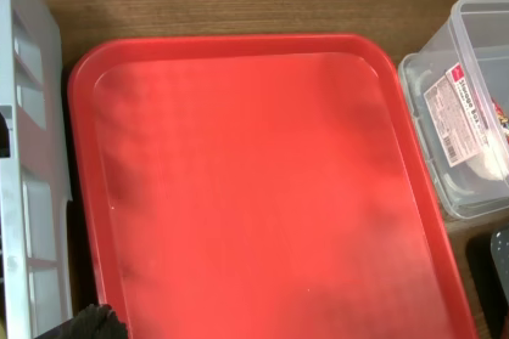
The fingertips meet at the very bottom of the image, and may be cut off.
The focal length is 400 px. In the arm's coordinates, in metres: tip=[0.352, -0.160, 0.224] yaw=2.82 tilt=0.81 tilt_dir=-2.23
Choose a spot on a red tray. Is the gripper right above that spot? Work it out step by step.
Red tray: pixel (279, 282)
Spot straight below the gripper: (213, 310)
Gap right in the picture ~ 0.052 m
Gap up in the picture ~ 0.023 m
Picture right, in the arm's axes = (cos(yaw), sin(yaw)) = (cos(2.82), sin(2.82)) = (-0.949, 0.316)
Picture up, in the arm's axes = (-sin(yaw), cos(yaw)) = (-0.316, -0.949)
Move = gap right * picture right + gap up * picture up = 0.052 * (-0.949, 0.316) + 0.023 * (-0.316, -0.949) = (-0.057, -0.005) m
Target = tip + move = (0.352, -0.160) + (-0.057, -0.005) = (0.295, -0.165) m
Distance to move = sqrt((-0.057)**2 + (-0.005)**2) = 0.057 m
Lined up (within 0.02 m)? 0.057 >= 0.02, so no
